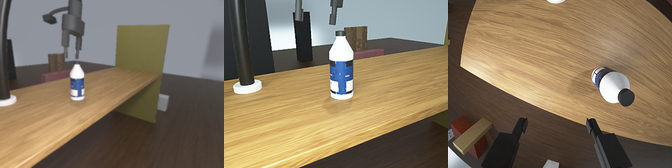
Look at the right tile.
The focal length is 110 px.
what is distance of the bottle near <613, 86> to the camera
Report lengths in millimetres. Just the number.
197
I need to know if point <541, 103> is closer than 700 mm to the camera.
yes
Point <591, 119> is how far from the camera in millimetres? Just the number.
155
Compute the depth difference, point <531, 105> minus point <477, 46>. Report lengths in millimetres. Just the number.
729
